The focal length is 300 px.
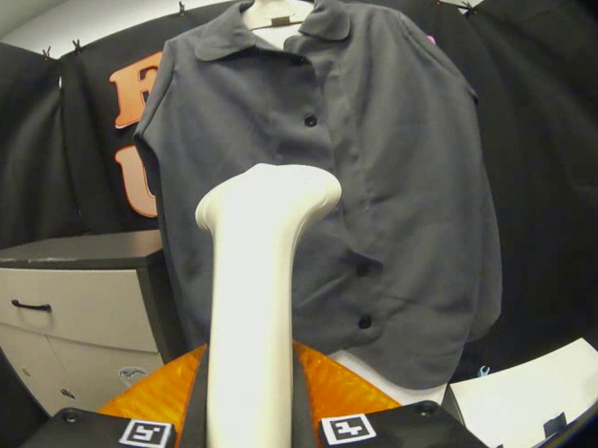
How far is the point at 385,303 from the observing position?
12.94 inches

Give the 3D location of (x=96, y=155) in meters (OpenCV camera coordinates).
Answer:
(-0.819, -0.334, 0.976)

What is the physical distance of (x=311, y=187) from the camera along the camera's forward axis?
0.169 metres

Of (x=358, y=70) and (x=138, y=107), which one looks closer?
(x=358, y=70)

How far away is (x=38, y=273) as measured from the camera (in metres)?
0.343

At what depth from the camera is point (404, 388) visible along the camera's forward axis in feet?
1.068

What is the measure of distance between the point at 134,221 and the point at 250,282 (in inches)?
43.34

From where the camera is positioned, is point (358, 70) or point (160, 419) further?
point (358, 70)

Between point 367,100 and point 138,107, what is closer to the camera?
point 367,100

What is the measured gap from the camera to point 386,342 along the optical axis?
0.329 meters

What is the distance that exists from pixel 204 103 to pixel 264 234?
297 millimetres

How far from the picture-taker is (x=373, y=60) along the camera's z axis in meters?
0.328

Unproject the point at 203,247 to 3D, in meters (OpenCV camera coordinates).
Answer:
(-0.116, 0.033, 0.345)

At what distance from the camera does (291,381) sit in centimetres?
9.6

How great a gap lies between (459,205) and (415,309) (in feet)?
0.481

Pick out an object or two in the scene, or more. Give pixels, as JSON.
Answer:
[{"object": "white hanger", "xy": [276, 5]}]

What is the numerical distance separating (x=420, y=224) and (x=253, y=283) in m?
0.260

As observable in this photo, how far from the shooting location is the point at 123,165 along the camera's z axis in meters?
0.960
